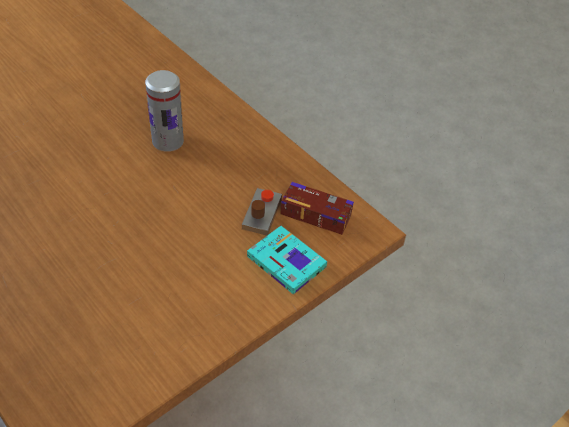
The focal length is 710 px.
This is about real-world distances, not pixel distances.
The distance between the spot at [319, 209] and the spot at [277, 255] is 10.1 cm.
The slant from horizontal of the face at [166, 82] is 1 deg.
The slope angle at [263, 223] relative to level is 1 deg.
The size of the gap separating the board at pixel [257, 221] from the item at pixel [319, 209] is 0.7 cm.
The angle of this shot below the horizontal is 48 deg.
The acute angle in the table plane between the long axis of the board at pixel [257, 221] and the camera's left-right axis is 75 deg.
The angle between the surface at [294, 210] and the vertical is 1 deg.
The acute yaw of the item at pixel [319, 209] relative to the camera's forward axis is 72 deg.
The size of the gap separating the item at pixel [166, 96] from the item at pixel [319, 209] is 21.0 cm.
